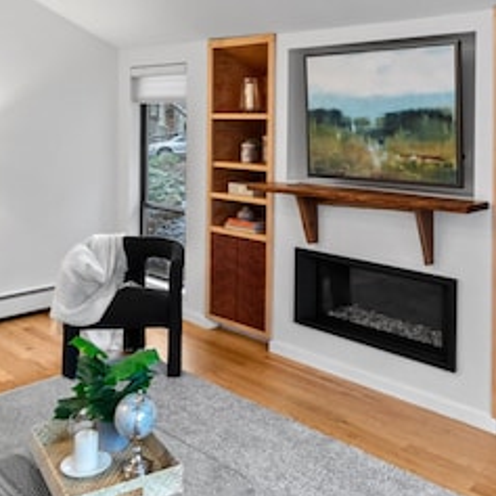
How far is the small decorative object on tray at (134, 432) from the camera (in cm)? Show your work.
Opposite edges: (135, 393), (135, 477)
Real size: about 27.2 cm
Size in pixels = 477 - 393 = 84 px
Focal length: about 650 px
Depth = focal length * real size / size in pixels = 650 * 27.2 / 84 = 210.5 cm
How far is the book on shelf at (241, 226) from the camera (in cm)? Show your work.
Opposite edges: (223, 223), (264, 228)
Real size: about 28.8 cm
Size in pixels = sqrt((264 - 223)^2 + (228 - 223)^2) = 41 px
Depth = focal length * real size / size in pixels = 650 * 28.8 / 41 = 456.6 cm
